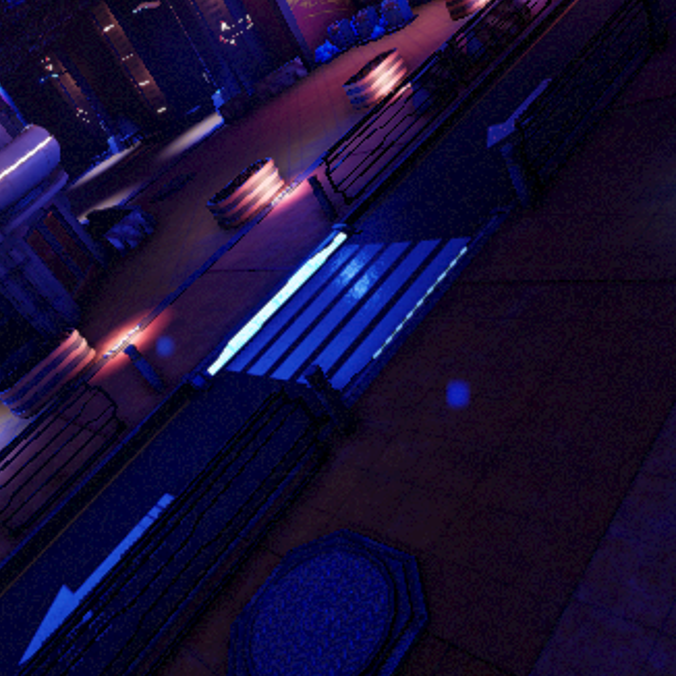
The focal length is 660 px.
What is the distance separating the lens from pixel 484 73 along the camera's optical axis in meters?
17.9

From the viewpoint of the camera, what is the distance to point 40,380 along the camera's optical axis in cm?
1440

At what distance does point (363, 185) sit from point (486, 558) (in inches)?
425

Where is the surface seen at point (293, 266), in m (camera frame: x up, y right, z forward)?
(1.47, -0.99, 13.93)

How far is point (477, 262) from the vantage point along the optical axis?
10479 millimetres

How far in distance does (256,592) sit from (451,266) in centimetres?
605

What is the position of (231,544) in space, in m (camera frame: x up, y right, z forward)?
(-2.54, -1.33, 7.94)

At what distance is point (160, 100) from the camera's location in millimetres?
38925

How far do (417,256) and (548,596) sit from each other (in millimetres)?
7385

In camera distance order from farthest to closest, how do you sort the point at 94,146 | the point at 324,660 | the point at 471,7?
the point at 94,146 → the point at 471,7 → the point at 324,660

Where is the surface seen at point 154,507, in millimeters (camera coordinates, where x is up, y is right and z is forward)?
(-2558, -2790, 9703)

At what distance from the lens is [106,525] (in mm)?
9907

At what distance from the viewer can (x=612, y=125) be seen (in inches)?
471

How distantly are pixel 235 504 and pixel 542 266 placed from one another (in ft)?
17.7

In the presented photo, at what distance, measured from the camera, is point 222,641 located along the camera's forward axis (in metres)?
6.79

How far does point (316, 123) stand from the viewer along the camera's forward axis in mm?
22839

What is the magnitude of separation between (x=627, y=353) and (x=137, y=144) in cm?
4103

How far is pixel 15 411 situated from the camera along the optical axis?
1438 cm

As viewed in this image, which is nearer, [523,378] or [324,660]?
[324,660]

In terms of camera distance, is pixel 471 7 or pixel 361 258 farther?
pixel 471 7

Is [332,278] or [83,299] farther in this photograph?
[83,299]

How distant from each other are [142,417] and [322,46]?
24.4m

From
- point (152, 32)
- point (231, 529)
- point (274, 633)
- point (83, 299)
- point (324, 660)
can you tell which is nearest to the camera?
point (324, 660)
